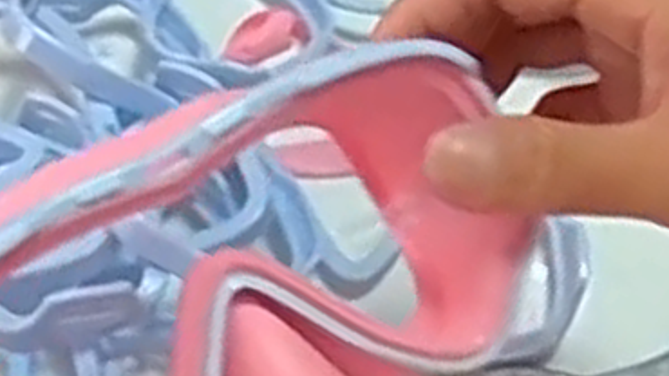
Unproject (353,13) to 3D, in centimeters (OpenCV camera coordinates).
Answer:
(0.7, -6.6, 52.1)

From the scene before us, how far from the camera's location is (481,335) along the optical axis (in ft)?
1.01

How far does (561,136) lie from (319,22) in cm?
23.7

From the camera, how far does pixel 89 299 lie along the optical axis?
0.39 m

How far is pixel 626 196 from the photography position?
0.29 metres

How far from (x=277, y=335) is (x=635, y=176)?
0.08 metres

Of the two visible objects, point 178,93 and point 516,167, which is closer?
point 516,167

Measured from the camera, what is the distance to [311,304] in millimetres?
291

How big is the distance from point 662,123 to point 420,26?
5.9cm

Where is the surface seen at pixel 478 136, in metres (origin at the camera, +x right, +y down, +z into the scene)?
(0.031, -0.011, 0.295)

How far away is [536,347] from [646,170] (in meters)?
0.18

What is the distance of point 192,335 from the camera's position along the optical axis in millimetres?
290

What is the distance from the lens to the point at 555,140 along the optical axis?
29.2 cm

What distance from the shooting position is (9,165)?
1.482ft

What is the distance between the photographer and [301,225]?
468 millimetres

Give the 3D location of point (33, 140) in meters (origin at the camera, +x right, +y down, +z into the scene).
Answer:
(-0.100, -0.016, 0.452)

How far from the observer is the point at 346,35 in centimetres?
52.0

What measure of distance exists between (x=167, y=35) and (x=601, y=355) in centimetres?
19.7
